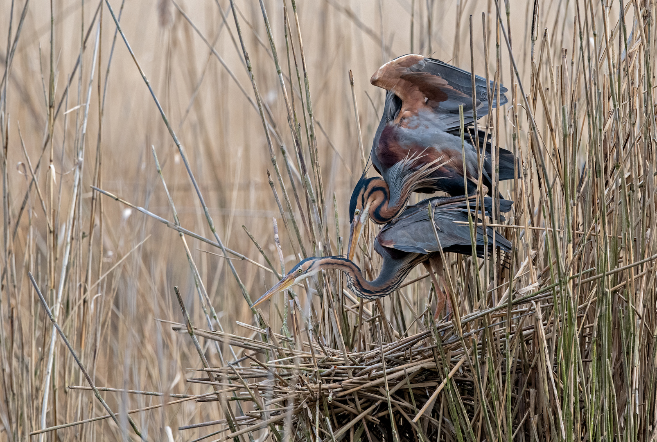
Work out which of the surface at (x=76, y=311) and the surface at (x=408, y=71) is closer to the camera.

the surface at (x=408, y=71)

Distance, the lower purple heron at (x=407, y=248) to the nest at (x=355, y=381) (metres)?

0.32 m

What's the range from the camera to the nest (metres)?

2.09 m

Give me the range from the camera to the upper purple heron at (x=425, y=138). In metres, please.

2.18 m

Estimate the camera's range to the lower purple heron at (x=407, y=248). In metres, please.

2.05 m

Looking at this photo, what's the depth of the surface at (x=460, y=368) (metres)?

2.12 m

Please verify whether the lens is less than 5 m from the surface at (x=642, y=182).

yep

